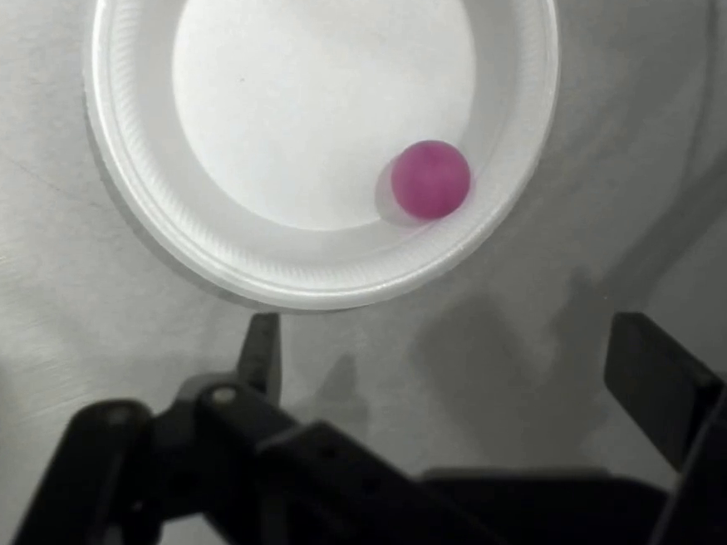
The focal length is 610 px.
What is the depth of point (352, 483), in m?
0.09
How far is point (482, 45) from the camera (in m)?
0.32
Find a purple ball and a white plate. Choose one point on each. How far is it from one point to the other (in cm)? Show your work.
Purple ball: pixel (430, 171), depth ≈ 30.7 cm
White plate: pixel (282, 63), depth ≈ 30.4 cm
Difference in the image plane ≈ 9.1 cm
Depth difference = 30.7 - 30.4 = 0.3 cm
Distance = √(difference in the image plane² + depth difference²) = √(9.1² + 0.3²) = 9.1 cm
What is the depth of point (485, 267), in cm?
36.0
